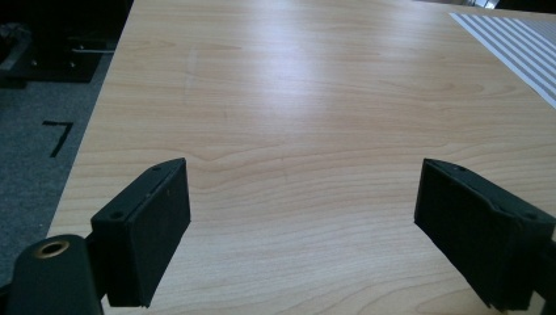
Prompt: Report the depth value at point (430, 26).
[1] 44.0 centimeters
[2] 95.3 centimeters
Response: [1] 44.0 centimeters

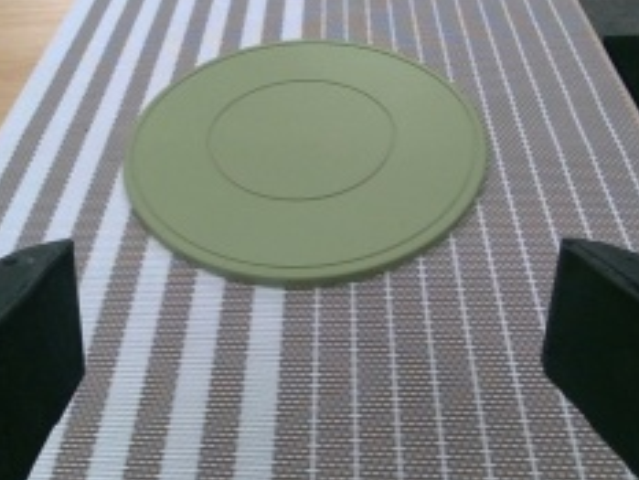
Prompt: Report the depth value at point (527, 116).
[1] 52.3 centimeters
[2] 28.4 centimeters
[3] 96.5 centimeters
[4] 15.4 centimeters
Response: [2] 28.4 centimeters

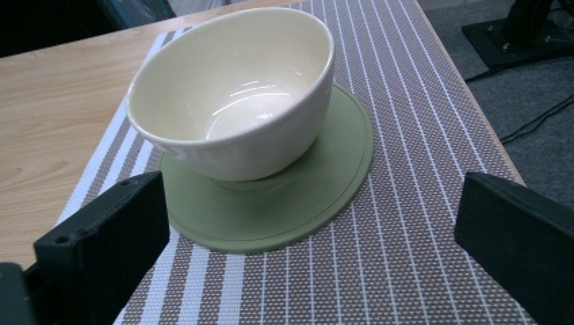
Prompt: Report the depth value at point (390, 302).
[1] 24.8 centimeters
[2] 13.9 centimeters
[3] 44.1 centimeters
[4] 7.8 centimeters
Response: [2] 13.9 centimeters

